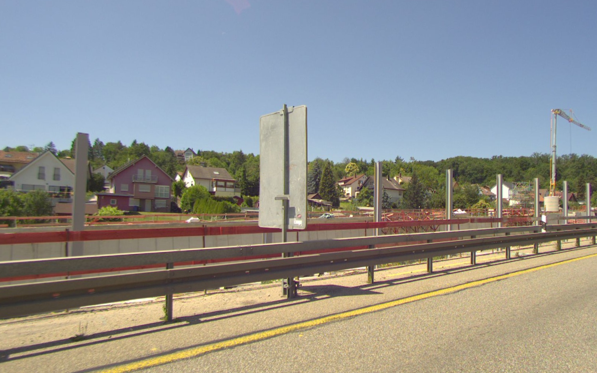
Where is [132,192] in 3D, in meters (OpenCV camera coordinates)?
(-30.37, 1.04, 74.34)

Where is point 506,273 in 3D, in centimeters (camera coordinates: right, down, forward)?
(457, 183, 829)

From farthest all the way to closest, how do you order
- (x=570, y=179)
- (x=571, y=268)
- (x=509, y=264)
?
1. (x=570, y=179)
2. (x=509, y=264)
3. (x=571, y=268)

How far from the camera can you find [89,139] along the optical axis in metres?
9.33

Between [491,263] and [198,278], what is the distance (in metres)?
26.4

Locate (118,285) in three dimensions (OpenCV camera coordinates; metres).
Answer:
(-12.83, 6.85, 28.66)

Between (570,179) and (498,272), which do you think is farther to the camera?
(570,179)

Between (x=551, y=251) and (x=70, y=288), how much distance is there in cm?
2808

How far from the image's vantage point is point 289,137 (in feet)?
22.6

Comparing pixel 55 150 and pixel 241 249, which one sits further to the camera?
pixel 55 150

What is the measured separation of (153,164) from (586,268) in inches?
3023

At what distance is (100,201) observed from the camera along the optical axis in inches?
2423

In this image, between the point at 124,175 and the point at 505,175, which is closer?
the point at 505,175

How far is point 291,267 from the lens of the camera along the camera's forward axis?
37.5m

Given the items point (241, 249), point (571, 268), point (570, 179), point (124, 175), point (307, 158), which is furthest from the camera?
point (124, 175)

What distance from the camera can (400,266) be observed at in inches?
381

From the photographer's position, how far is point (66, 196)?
68686mm

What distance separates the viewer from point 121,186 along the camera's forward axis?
244 feet

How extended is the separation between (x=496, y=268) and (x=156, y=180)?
75.3 metres

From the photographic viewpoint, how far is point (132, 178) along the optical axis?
7539cm

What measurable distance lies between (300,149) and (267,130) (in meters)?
0.93

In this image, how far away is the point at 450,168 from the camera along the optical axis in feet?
59.7

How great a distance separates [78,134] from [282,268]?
96.2ft
